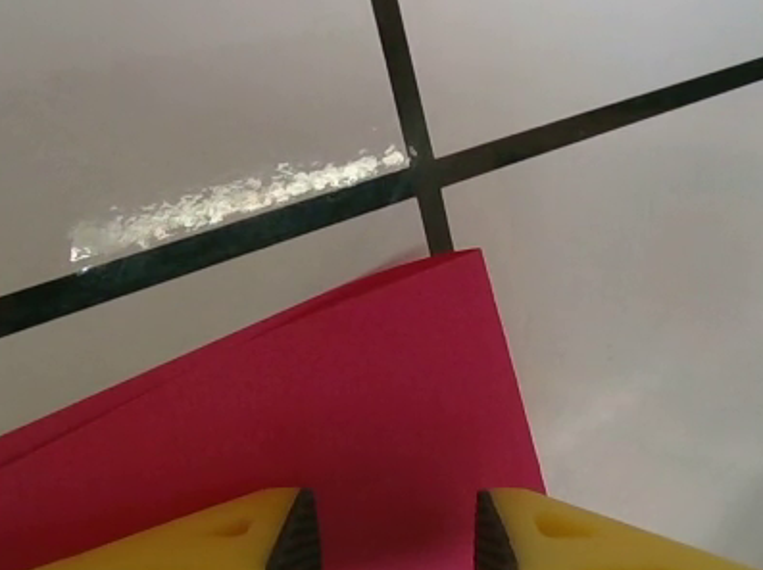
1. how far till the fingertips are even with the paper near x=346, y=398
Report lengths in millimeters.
8 millimeters
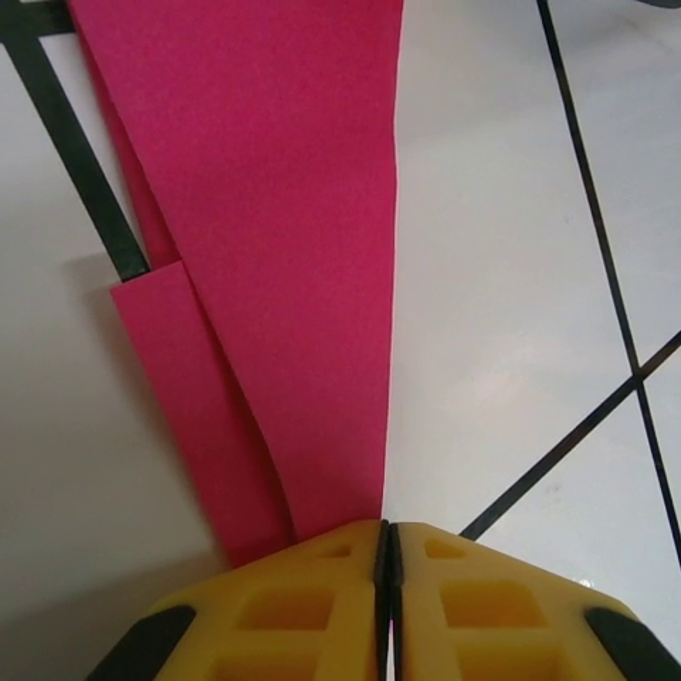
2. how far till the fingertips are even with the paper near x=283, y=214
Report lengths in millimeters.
14 millimeters
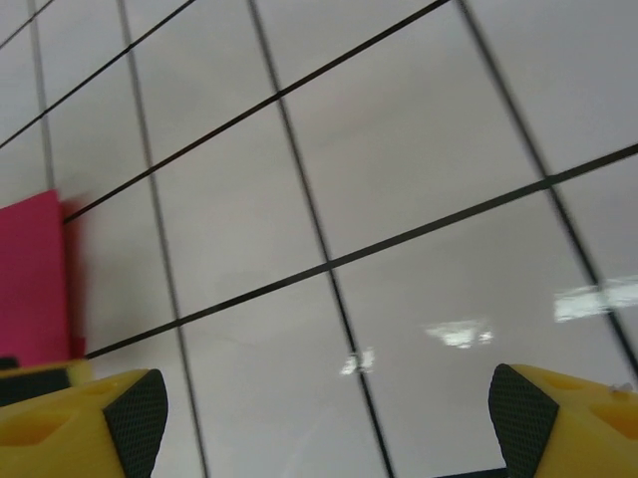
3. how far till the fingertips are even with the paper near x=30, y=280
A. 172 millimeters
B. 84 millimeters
A
